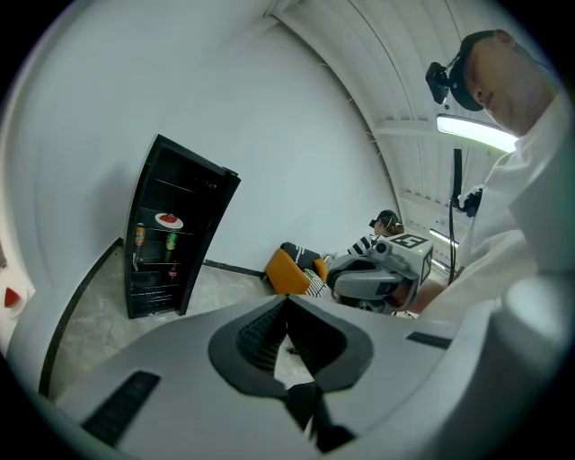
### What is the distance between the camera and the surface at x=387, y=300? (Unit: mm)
about 160 millimetres

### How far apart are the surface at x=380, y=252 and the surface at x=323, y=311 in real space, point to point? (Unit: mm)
about 181 millimetres

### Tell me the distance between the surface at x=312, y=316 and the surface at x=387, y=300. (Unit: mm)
about 164 millimetres

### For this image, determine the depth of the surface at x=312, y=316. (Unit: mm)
about 77 millimetres

